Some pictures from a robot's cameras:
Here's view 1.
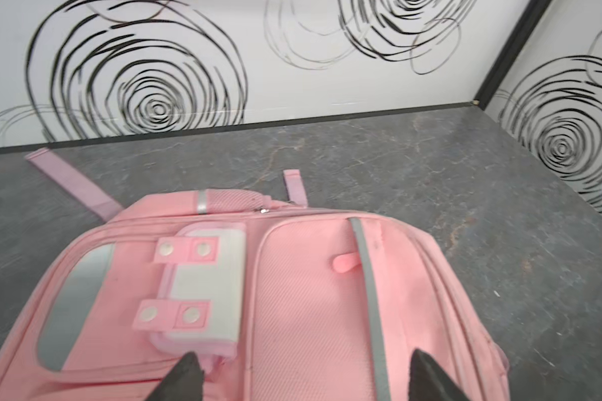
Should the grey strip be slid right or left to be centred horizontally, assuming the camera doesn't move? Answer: right
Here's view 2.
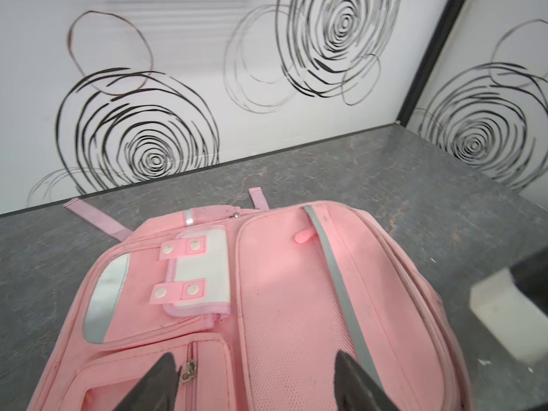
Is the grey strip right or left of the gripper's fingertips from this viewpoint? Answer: right
